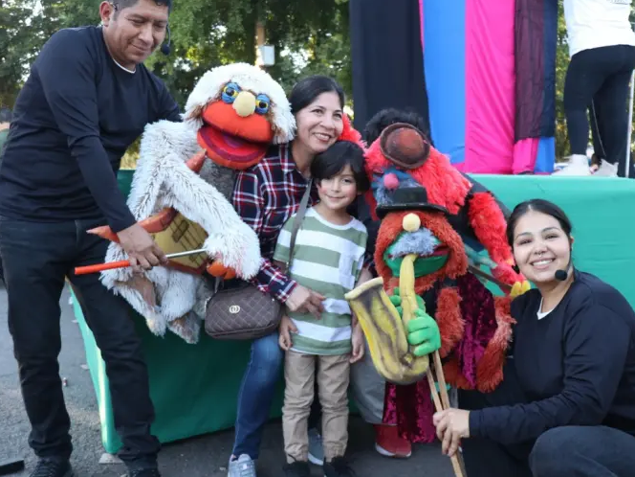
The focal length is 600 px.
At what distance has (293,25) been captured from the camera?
1281 cm

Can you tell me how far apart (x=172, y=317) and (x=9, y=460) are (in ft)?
3.15

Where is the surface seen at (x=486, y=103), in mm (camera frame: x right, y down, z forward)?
(1171, -932, 4159)

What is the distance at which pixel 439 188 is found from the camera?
184cm

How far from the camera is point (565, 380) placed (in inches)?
58.9

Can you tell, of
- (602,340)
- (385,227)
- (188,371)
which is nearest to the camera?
(602,340)

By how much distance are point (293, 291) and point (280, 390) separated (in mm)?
814

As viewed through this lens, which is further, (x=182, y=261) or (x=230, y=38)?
(x=230, y=38)

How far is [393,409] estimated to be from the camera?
7.04 feet

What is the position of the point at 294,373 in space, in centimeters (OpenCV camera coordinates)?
(-8, 47, 207)

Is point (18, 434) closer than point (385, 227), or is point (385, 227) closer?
point (385, 227)

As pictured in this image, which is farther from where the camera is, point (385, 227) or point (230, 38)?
point (230, 38)

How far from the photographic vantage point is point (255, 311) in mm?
1950

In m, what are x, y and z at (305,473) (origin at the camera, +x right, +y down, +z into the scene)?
(-0.04, 0.83, 2.11)

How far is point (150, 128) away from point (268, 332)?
2.59ft

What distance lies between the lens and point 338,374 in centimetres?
211

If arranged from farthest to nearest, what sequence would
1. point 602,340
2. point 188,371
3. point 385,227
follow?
1. point 188,371
2. point 385,227
3. point 602,340

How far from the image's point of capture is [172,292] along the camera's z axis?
6.65 ft

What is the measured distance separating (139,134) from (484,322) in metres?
1.31

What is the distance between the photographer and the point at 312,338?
2.04m

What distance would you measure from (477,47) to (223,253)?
9.75ft

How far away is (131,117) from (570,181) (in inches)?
82.0

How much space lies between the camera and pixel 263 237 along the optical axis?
210 cm
